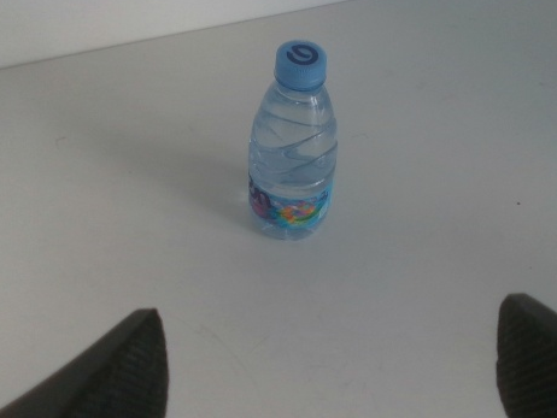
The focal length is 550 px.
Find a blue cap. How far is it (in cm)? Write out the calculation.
Pixel: (302, 58)
Opposite edges: (276, 63), (324, 67)
Size in the image = √((324 - 276)² + (67 - 63)²) = 48 px
Physical size ≈ 2.9 cm
Distance = focal length · physical size / size in the image = 550 · 2.9 / 48 = 33.2 cm
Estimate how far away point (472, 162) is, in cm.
51.6
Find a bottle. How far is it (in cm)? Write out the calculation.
Pixel: (293, 146)
Opposite edges: (250, 140), (335, 140)
Size in the image = 335 - 250 = 85 px
Physical size ≈ 5.9 cm
Distance = focal length · physical size / size in the image = 550 · 5.9 / 85 = 38.2 cm
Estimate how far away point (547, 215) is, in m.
0.481
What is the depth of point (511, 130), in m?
0.549
